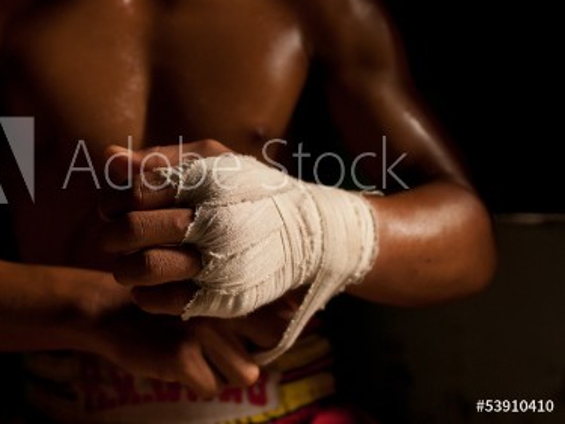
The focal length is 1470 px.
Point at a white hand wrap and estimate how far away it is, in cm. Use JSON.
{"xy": [270, 239], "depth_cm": 101.8}
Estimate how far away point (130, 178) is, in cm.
102.2
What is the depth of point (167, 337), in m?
1.083
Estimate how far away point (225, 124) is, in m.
1.193
